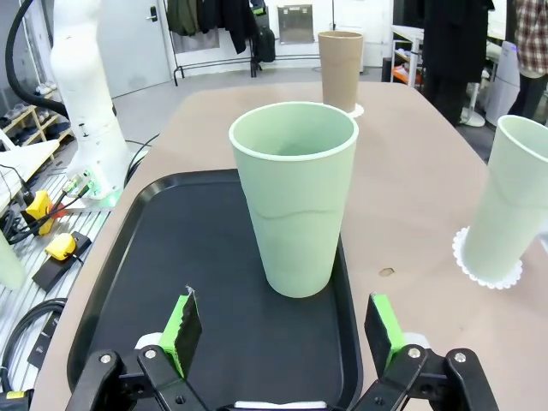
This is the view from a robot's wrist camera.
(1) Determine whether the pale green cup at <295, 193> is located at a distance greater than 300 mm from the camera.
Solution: No
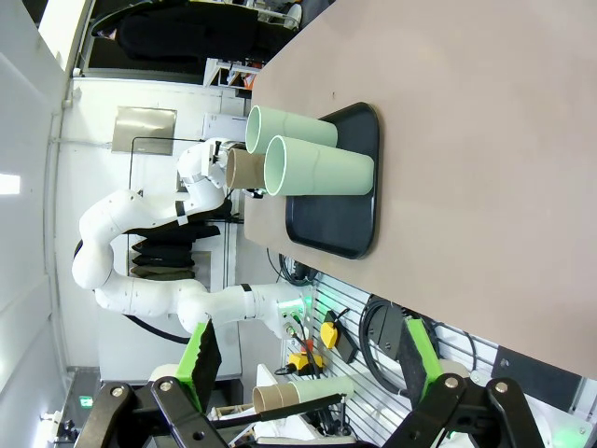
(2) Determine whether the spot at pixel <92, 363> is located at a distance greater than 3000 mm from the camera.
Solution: Yes
